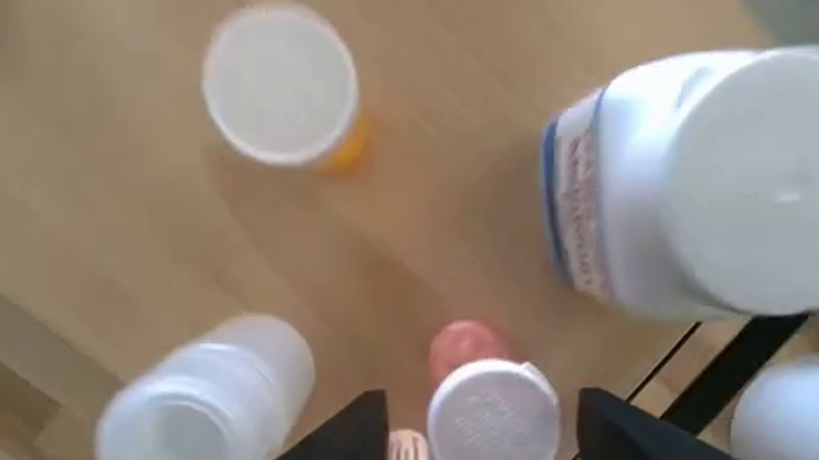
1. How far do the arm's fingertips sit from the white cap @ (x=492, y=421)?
Around 0.2 inches, I'd say.
